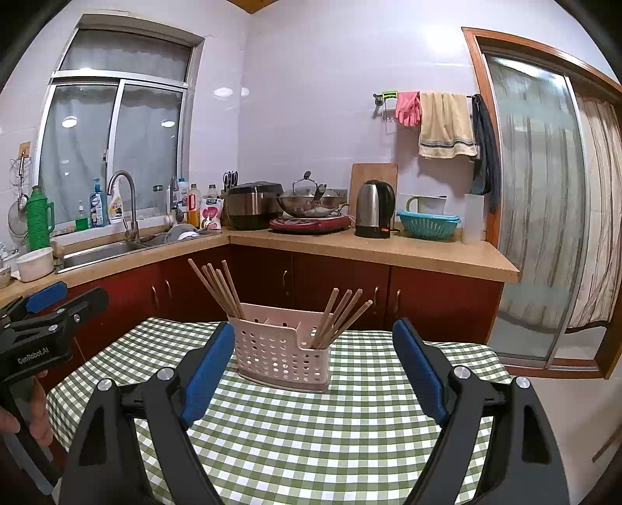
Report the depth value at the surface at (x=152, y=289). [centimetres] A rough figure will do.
The camera is 73cm from the surface at (x=152, y=289).
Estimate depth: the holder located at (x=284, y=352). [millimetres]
The camera is 381mm from the holder located at (x=284, y=352).
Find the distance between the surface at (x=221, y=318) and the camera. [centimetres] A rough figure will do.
The depth is 105cm.
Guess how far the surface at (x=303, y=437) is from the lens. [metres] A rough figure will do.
It's roughly 0.30m from the lens.
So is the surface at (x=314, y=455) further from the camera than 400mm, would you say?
no
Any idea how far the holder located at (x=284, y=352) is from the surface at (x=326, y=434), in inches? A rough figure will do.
About 6in.
